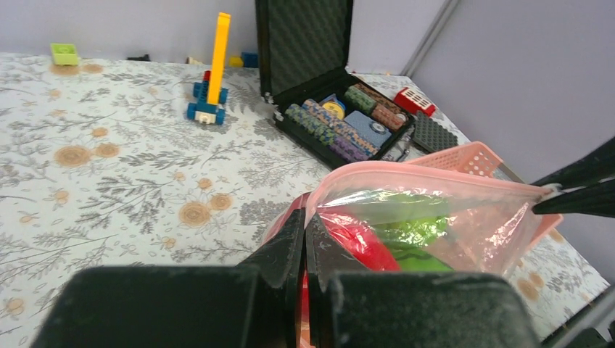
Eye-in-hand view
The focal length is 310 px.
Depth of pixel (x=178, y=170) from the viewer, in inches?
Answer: Estimated at 18.0 in.
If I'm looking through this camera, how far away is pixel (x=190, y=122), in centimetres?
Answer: The depth is 53.2 cm.
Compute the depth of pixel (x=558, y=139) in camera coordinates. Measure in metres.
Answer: Close to 0.696 m.
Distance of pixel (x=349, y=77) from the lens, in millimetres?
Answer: Estimated at 755 mm.
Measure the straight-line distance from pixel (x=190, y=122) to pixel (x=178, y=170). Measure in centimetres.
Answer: That's roughly 11.2 cm.
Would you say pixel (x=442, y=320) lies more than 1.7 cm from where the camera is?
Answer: yes
